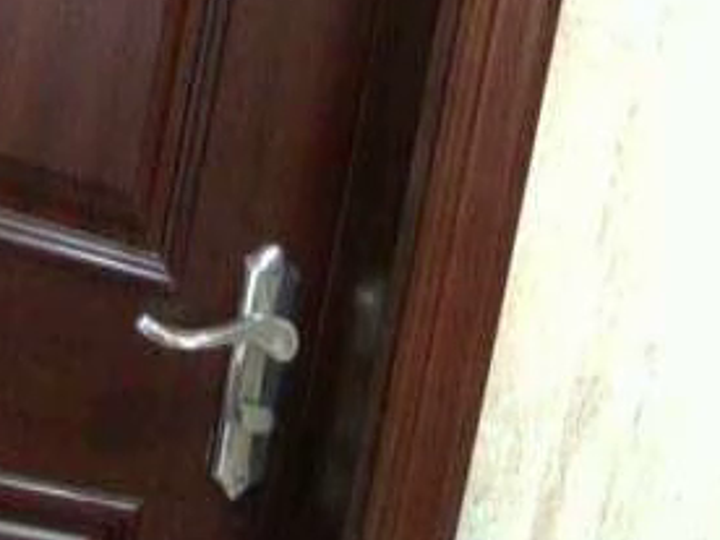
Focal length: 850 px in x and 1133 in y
Need depth of the surface at (593, 423) from the camera. I need it in centimetres. Tell me briefly.
Answer:
Maybe 70.3 cm.
the surface at (6, 48) or the surface at (616, 126) nearer to camera
Tell me briefly.
Answer:
Looks like the surface at (6, 48).
Estimate depth: the surface at (635, 494). I need it in centimetres. Tell me briefly.
Answer:
Roughly 72.7 cm.
Is the surface at (705, 121) less than 40 cm from the camera?
Answer:
no
distance from camera to the surface at (90, 233) (centimetres)? Tell me briefly.
Answer:
Estimated at 62.7 cm.
